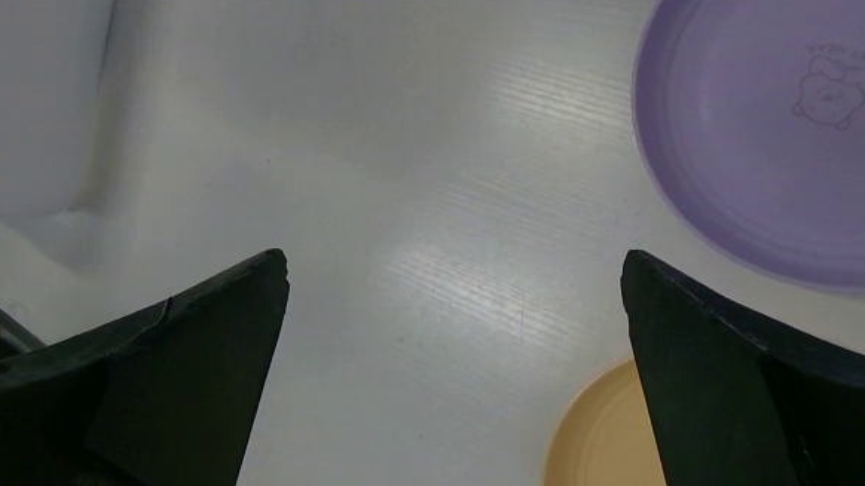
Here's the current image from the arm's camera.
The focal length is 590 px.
1. To end up at the cartoon near (836, 88), should the yellow plate near (604, 482) be nudged left or right?
right
2. Picture-wise, is the cartoon near (836, 88) up or down from the yellow plate near (604, 482)?
up
